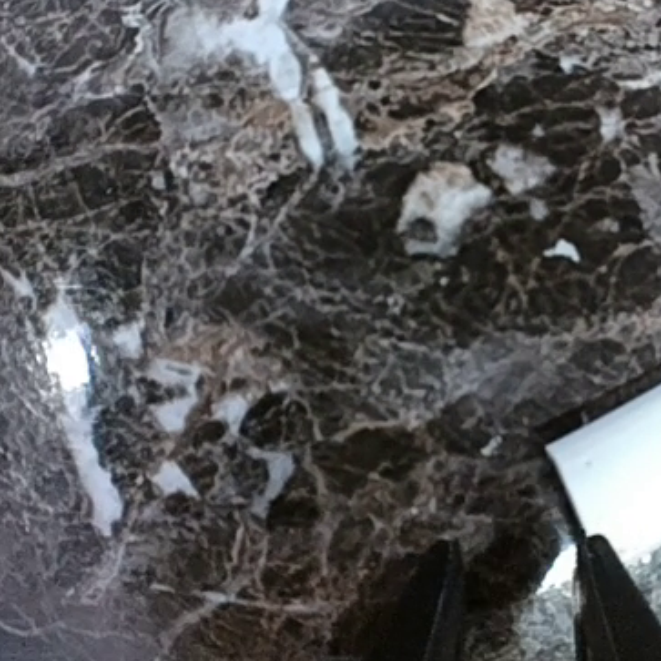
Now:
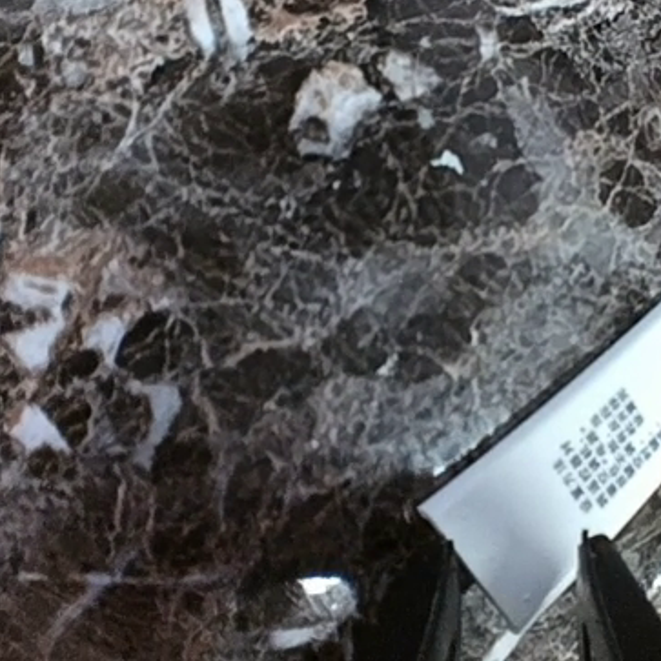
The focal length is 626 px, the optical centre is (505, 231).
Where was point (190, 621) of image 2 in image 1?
[289, 641]
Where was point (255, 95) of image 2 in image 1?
[363, 202]
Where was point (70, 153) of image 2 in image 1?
[199, 262]
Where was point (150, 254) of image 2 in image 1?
[269, 345]
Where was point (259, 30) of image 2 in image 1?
[365, 139]
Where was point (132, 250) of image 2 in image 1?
[253, 342]
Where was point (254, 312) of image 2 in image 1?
[362, 395]
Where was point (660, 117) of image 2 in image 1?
out of view
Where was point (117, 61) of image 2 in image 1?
[236, 180]
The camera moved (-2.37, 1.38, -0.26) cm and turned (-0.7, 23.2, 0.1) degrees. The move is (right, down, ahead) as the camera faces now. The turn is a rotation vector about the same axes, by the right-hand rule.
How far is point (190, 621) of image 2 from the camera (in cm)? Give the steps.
Match in image 1: (289, 641)
Lens distortion: too large to triangulate
Estimated depth ≈ 6.8 cm
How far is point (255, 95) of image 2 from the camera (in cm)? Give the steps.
Match in image 1: (363, 202)
Lens distortion: too large to triangulate
Estimated depth ≈ 8.4 cm
